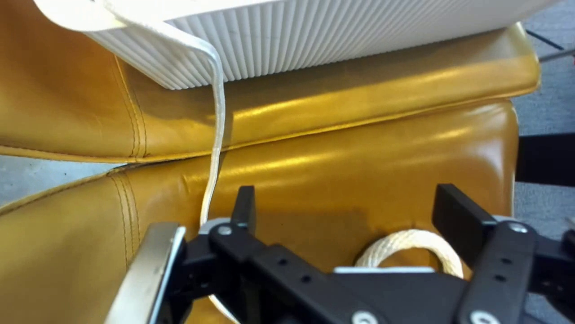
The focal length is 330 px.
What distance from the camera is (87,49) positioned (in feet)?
0.870

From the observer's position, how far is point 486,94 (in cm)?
34.3

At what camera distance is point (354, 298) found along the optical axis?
3.00 inches

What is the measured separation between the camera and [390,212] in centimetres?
34.4

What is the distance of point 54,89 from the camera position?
216 millimetres

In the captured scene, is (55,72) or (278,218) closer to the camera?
(55,72)

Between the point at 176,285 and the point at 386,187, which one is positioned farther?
the point at 386,187

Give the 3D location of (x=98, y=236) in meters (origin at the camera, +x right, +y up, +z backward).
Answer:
(-0.144, -0.056, -0.251)

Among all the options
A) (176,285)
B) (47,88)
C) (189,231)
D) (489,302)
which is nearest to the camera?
(489,302)

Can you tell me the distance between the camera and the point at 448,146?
34.3cm

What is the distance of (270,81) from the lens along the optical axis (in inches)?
12.73

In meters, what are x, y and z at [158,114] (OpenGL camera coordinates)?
(-0.116, 0.043, -0.296)

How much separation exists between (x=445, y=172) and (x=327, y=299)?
0.313 metres

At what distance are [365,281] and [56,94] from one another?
0.226m

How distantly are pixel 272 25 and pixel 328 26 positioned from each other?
0.142 ft

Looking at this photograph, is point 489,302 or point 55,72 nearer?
point 489,302

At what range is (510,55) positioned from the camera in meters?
0.344

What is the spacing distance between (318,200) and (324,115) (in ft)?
0.282

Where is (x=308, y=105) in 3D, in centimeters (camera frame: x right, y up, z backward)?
(2.1, 5.7, -32.6)

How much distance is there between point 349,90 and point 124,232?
0.243 m

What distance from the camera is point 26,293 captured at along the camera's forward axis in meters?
0.194

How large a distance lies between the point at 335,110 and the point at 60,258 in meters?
0.255

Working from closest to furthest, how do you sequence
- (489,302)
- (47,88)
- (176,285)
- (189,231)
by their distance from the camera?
(489,302), (176,285), (47,88), (189,231)
